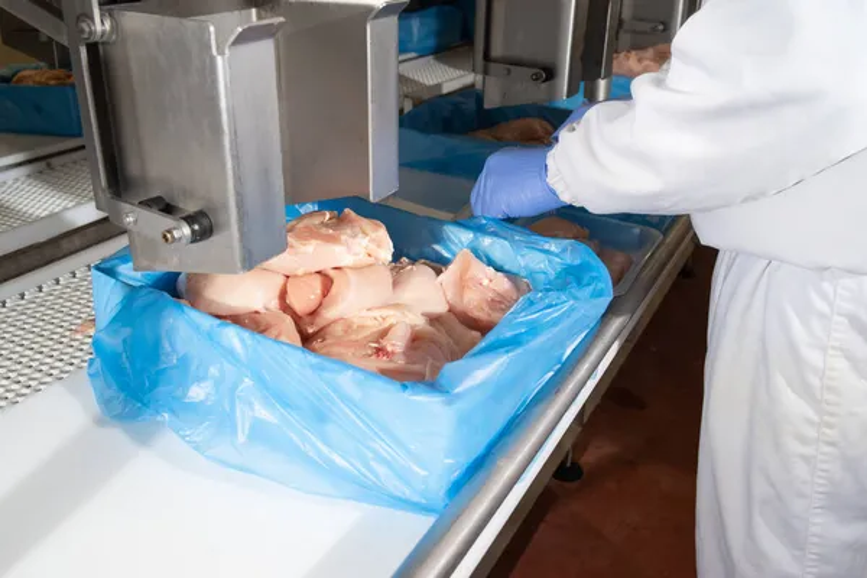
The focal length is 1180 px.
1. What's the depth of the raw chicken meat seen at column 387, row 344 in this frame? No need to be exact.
127 cm, roughly.
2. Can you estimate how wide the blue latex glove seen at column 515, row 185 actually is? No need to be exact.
My estimate is 11 cm.
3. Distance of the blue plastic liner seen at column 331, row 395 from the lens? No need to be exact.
113 cm from the camera.
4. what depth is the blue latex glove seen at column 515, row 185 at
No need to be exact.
155 cm or so.
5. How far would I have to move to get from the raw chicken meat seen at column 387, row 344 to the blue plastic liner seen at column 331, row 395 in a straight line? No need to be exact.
16 cm
